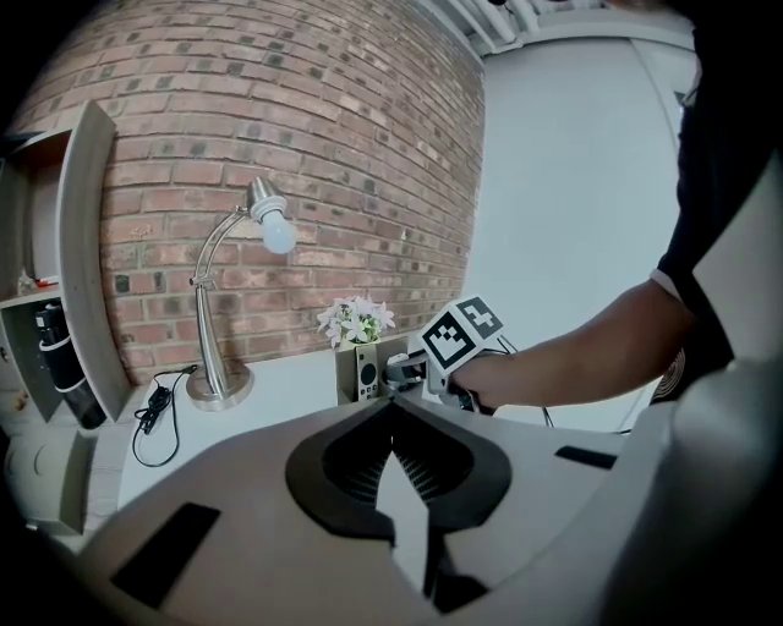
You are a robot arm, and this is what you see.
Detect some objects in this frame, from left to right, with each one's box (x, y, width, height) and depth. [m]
white artificial flower: [325, 320, 16, 28], 0.471 m
white artificial flower: [334, 298, 22, 14], 0.467 m
white artificial flower: [341, 313, 26, 29], 0.433 m
white artificial flower: [355, 297, 21, 18], 0.451 m
white artificial flower: [377, 302, 18, 27], 0.482 m

